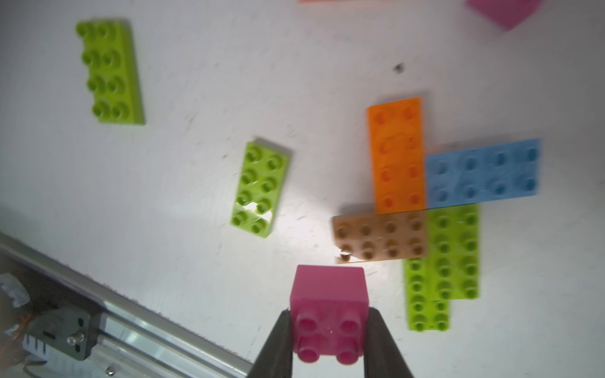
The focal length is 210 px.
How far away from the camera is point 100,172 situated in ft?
0.600

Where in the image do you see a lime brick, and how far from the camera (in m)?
[453, 252], 0.145 m

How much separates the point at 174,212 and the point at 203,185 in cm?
3.7

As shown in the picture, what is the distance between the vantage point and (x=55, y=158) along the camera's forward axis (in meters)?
0.186

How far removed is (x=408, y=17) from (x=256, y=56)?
0.324 ft

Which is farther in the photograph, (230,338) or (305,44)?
(230,338)

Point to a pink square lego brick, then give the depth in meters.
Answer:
(329,294), 0.085 meters

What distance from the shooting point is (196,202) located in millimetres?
176

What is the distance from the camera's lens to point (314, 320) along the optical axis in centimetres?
8.1

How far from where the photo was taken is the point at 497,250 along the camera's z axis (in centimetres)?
15.3

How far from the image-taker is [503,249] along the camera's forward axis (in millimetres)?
152

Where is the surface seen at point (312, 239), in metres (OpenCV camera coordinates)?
(0.006, 0.035, 0.169)

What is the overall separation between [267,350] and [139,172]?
17.8cm

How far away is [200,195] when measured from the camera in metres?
0.174

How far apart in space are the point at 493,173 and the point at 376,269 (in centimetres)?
9.7

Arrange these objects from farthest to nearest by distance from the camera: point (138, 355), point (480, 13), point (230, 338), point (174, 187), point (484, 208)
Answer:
point (138, 355) → point (230, 338) → point (174, 187) → point (484, 208) → point (480, 13)

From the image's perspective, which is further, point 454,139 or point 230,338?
point 230,338

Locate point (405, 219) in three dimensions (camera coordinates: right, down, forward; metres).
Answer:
(0.067, 0.017, 0.141)

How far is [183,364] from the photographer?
217mm
